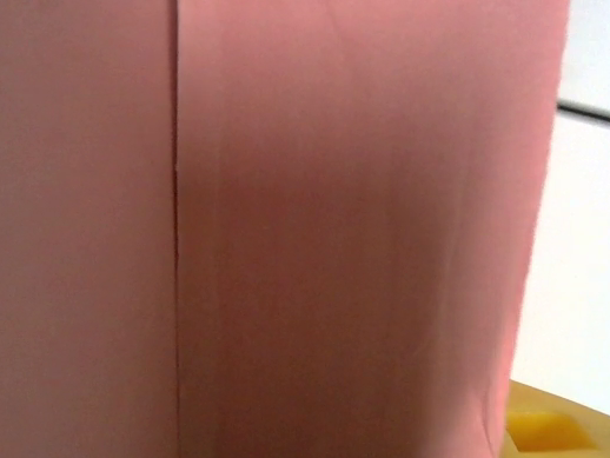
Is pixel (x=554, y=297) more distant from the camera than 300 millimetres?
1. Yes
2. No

2.

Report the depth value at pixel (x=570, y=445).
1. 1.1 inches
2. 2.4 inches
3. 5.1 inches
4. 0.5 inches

2.

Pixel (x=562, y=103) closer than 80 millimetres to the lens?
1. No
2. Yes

1.

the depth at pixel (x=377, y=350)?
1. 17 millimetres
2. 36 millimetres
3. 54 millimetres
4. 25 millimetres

3.

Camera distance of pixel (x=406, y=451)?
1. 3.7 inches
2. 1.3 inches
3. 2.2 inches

3.

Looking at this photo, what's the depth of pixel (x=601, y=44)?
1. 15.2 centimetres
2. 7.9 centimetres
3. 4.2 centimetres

1.

